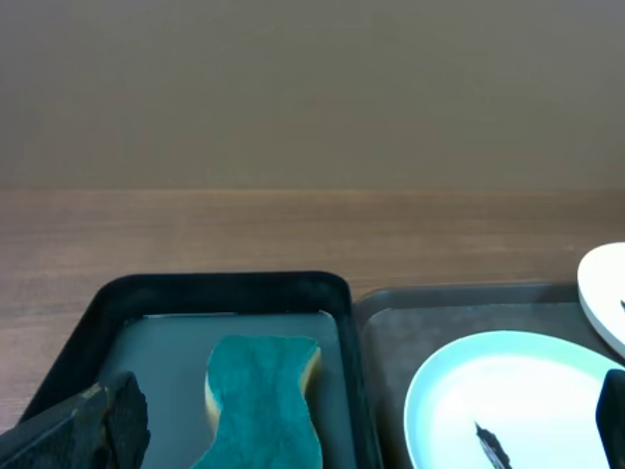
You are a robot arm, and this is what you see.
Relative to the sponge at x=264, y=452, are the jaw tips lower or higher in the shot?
Higher
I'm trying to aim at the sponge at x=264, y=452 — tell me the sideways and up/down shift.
5.6 cm to the left; 13.5 cm down
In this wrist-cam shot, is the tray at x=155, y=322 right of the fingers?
No
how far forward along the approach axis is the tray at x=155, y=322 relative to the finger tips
21.7 cm
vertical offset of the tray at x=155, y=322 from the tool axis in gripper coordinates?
14.5 cm down
